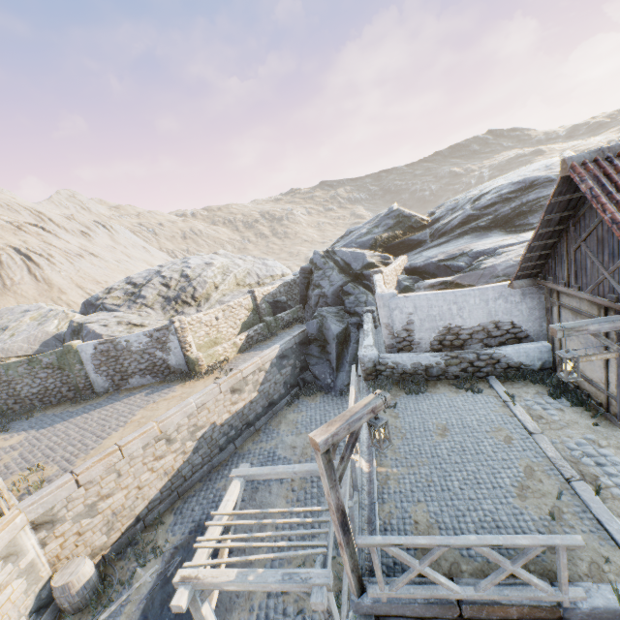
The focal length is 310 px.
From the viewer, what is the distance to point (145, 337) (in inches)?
663

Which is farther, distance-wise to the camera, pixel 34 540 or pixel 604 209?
pixel 34 540

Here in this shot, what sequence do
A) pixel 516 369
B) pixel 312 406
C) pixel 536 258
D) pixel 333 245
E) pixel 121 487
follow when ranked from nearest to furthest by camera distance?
pixel 536 258 → pixel 516 369 → pixel 121 487 → pixel 312 406 → pixel 333 245

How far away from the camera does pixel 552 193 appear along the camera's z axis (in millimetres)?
6422

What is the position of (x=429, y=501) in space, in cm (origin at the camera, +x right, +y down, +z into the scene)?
(247, 395, 640)

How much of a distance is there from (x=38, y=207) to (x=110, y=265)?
104 feet

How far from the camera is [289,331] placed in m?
21.0

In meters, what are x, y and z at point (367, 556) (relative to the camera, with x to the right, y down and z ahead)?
(1.05, 4.50, 5.65)

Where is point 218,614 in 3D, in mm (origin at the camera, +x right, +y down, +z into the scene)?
(-2450, 8154, 8297)

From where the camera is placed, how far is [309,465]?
27.9ft

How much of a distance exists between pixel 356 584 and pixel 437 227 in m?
23.8

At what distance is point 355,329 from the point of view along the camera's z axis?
1839 centimetres

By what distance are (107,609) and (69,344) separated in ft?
41.1

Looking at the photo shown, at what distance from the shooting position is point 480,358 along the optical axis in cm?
1015

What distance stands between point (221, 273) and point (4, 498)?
20584 mm

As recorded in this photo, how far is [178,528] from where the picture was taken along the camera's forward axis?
37.3 feet

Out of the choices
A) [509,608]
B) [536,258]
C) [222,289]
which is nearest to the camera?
[509,608]

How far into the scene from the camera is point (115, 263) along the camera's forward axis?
57.2 meters

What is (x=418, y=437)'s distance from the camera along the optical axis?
27.2 ft

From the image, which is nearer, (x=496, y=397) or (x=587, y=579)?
(x=587, y=579)

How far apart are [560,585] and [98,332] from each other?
73.4 ft

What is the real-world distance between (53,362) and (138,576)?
12.6 meters
